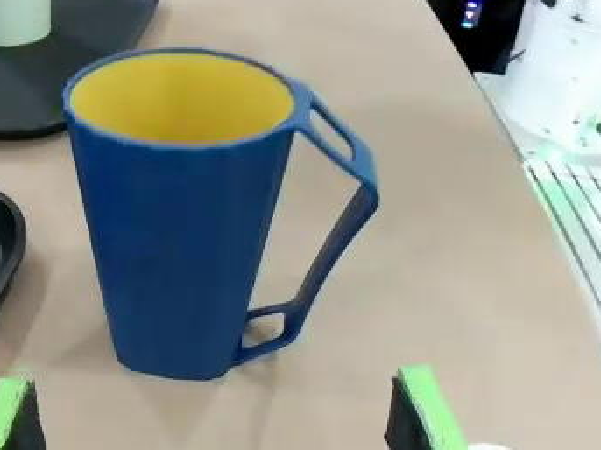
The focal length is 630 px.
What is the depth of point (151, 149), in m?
0.18
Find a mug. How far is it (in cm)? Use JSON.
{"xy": [191, 221], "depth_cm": 19.4}
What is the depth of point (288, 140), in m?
0.19
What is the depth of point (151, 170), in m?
0.18
